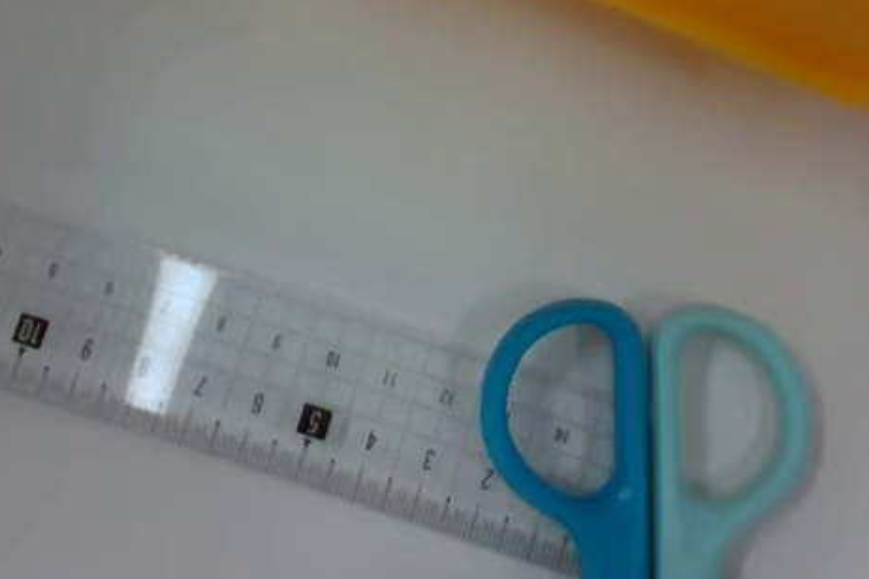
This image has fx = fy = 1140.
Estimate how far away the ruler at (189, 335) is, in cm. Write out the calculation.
True size ≈ 3.0 cm
Edges: (155, 439), (212, 266)
Size in pixels = sqrt((212 - 155)^2 + (439 - 266)^2) = 182 px
Depth = focal length * true size / size in pixels = 1140 * 3.0 / 182 = 18.8 cm
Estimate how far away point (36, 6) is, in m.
0.21
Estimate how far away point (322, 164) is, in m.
0.20
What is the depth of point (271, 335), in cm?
19.1
